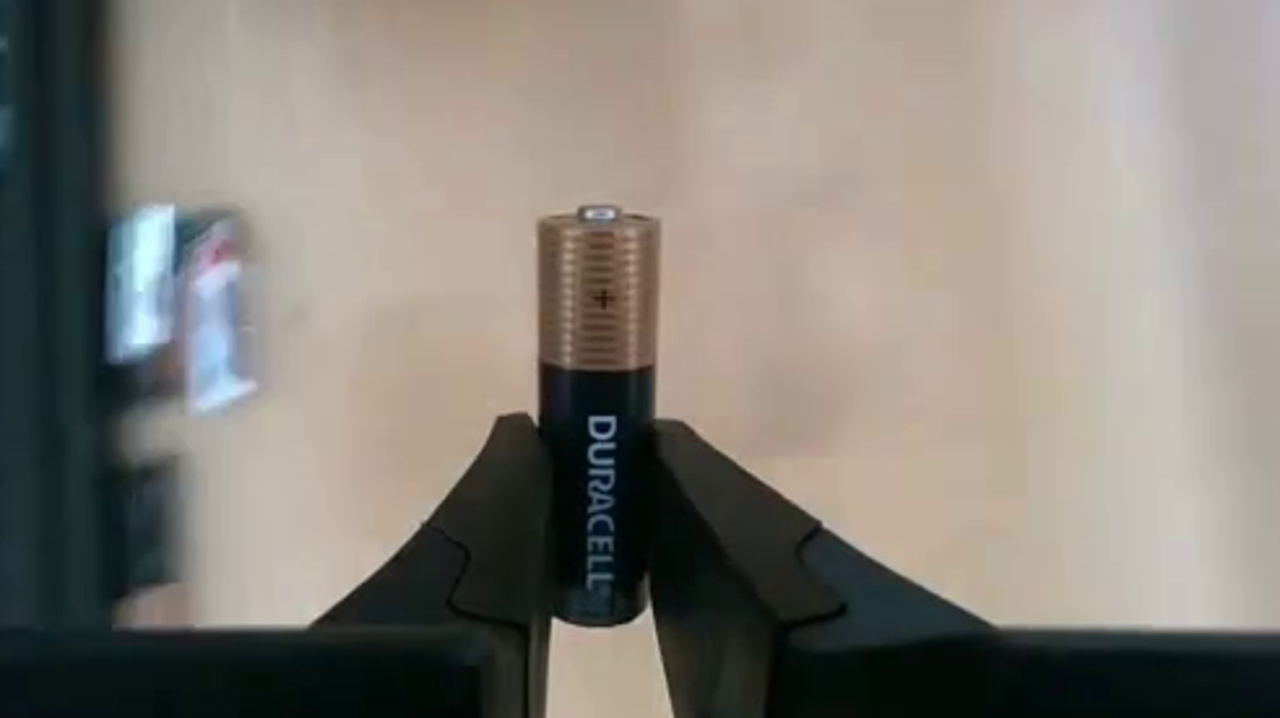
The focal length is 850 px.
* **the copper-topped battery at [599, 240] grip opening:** 1.2 centimeters
